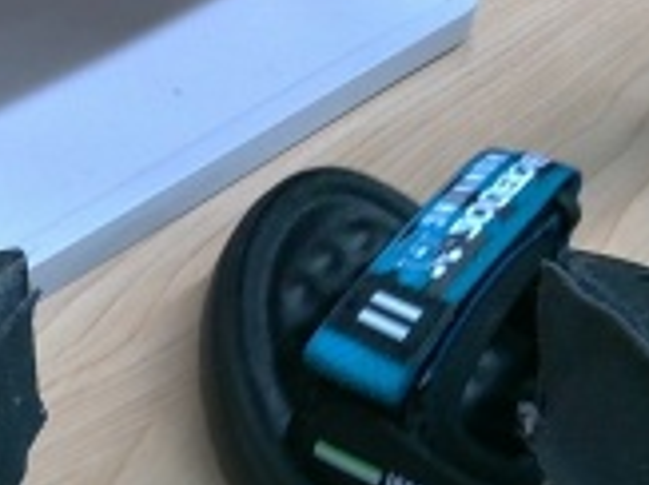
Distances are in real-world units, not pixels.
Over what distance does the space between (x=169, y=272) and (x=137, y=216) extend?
0.017 m

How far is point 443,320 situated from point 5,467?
0.081 m

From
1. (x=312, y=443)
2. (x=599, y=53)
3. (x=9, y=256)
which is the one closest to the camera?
(x=9, y=256)

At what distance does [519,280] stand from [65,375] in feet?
0.346

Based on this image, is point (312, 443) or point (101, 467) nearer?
point (312, 443)

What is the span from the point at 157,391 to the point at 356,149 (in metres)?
0.109

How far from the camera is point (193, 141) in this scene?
0.250 meters

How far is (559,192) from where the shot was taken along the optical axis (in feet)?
0.561

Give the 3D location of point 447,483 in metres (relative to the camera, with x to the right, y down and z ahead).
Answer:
(0.020, 0.040, 0.142)

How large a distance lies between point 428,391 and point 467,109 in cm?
16.6

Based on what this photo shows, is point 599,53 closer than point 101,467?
No

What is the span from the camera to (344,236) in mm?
195

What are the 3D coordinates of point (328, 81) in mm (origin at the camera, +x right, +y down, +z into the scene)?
(0, -49, 276)

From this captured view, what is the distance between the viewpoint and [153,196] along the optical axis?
0.230 meters

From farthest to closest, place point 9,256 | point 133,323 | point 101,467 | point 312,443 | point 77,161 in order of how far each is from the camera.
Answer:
point 77,161, point 133,323, point 101,467, point 312,443, point 9,256

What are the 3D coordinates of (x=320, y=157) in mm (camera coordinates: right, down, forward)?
(-2, -25, 268)

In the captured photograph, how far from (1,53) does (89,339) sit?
112 mm

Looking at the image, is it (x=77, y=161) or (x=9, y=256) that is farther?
(x=77, y=161)

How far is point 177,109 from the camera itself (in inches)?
10.22

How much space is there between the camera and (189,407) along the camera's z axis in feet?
0.646

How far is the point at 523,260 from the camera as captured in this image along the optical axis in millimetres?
163

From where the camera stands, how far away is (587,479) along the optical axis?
96mm

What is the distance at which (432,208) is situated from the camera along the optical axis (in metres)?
0.167
